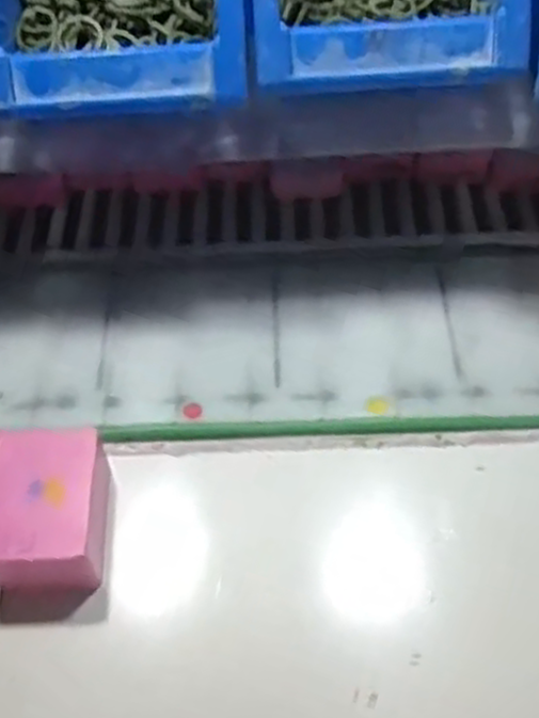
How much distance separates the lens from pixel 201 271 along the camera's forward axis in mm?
506

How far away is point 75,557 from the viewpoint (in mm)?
366

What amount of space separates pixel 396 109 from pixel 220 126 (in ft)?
0.289

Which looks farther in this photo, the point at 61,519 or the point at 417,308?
the point at 417,308

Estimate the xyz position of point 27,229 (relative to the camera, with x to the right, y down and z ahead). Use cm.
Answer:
(-15.6, -8.3, 54.5)

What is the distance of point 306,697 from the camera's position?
0.828m

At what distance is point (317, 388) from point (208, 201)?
169 millimetres

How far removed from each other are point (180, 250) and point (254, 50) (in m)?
0.164

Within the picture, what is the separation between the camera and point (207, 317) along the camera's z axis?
18.84 inches

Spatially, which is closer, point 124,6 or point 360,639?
point 124,6

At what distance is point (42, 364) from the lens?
460mm

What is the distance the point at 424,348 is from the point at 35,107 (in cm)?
22.9

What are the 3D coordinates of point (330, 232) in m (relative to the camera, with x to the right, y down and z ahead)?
(0.038, -0.079, 0.537)

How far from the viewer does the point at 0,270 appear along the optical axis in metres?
0.524

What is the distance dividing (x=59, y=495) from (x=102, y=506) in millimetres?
31

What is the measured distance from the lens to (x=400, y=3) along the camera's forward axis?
405 mm

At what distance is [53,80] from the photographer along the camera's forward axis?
1.274 ft

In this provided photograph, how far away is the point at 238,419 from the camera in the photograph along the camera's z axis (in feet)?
1.437

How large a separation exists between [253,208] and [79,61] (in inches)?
7.03

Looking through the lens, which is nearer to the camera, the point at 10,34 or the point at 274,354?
the point at 10,34

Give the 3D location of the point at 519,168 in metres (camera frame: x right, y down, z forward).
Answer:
(0.156, -0.119, 0.542)

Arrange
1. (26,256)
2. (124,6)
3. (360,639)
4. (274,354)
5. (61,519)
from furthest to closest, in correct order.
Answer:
(360,639) → (26,256) → (274,354) → (124,6) → (61,519)

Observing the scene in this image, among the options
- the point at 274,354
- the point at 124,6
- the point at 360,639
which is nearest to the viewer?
the point at 124,6
